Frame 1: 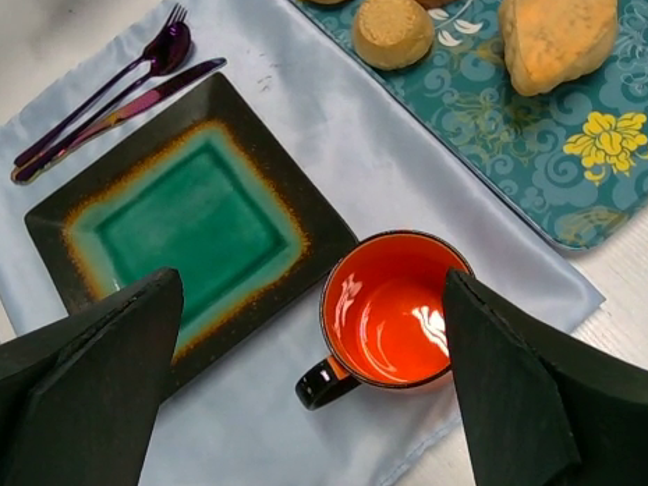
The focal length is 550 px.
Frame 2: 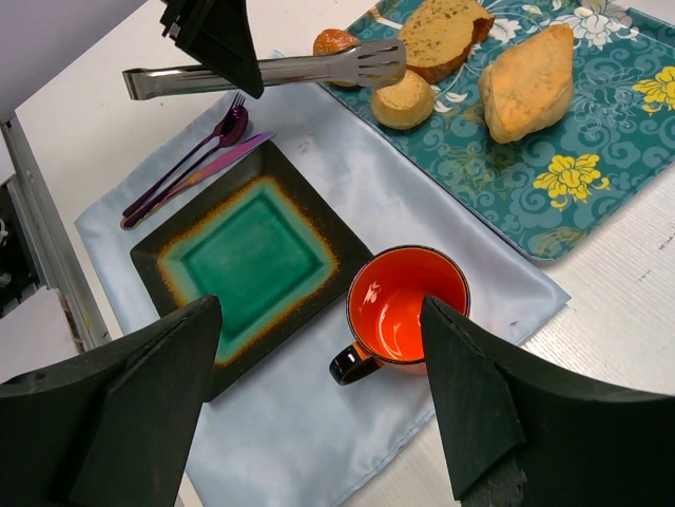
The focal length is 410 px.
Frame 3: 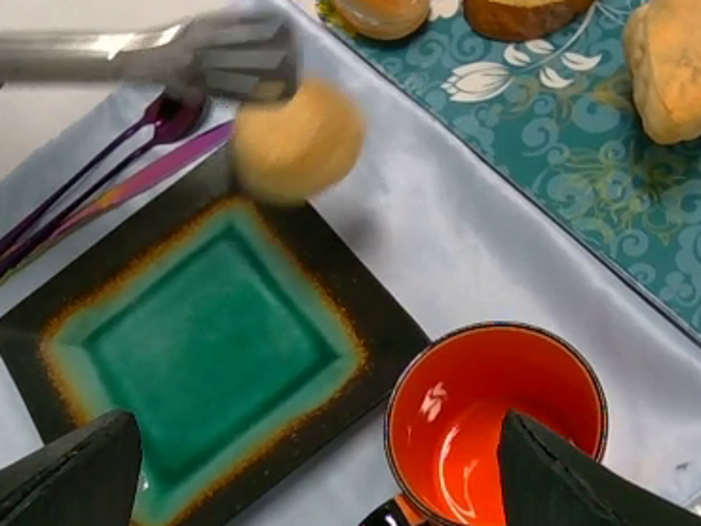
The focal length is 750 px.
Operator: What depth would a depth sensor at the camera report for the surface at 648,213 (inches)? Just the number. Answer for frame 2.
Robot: 13.8
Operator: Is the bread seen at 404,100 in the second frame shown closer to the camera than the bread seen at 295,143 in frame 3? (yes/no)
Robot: no
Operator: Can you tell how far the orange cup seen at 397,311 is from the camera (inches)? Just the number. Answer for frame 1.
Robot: 14.4
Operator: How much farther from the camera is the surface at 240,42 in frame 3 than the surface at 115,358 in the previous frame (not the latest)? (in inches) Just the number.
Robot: 10.1
